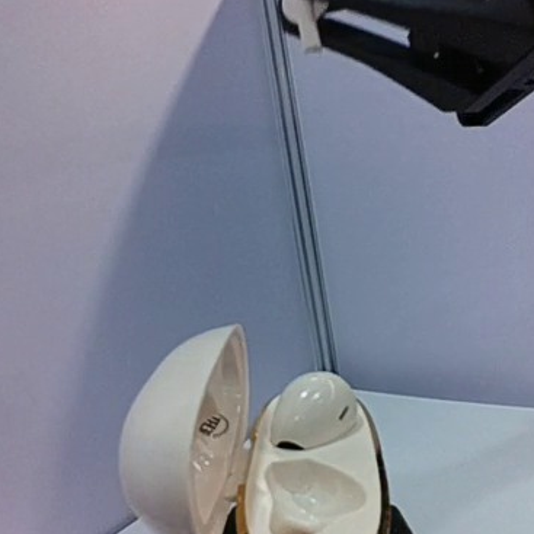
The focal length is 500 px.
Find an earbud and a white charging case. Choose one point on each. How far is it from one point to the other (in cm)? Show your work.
Earbud: pixel (319, 408), depth: about 8.1 cm
White charging case: pixel (312, 507), depth: about 6.7 cm
Gap in the image plane: about 1.2 cm
Depth gap = 8.1 - 6.7 = 1.4 cm
Straight-line distance = sqrt(gap in the image plane^2 + depth gap^2) = sqrt(1.2^2 + 1.4^2) = 1.8 cm
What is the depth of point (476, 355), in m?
0.835
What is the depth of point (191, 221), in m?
0.714
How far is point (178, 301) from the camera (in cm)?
69.3
